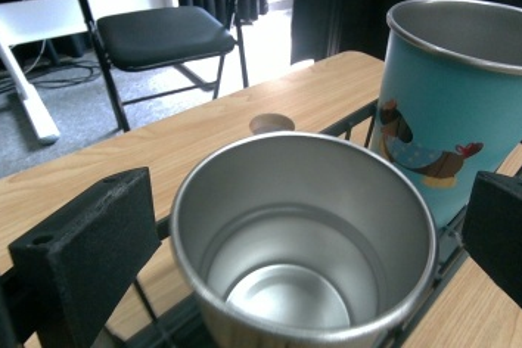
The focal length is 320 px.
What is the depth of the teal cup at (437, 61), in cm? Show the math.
Physical size ~ 7.9 cm
Opposite edges: (388, 17), (521, 138)
Size in pixels = sqrt((521 - 388)**2 + (138 - 17)**2) = 180 px
Distance = focal length * physical size / size in pixels = 320 * 7.9 / 180 = 14.0 cm
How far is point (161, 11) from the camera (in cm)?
109.8
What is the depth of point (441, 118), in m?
0.137
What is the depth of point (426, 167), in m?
0.156
